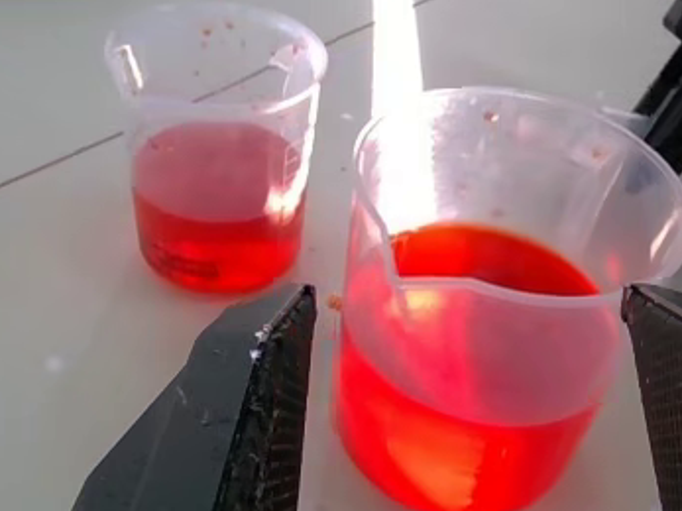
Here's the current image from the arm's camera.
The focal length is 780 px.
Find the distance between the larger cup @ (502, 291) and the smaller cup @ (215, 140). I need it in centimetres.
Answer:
12.5
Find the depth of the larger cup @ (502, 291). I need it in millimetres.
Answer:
177
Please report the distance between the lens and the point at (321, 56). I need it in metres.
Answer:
0.286
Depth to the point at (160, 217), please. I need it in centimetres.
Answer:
28.6
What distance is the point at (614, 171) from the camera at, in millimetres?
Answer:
233
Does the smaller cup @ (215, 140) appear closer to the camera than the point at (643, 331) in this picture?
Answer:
No.
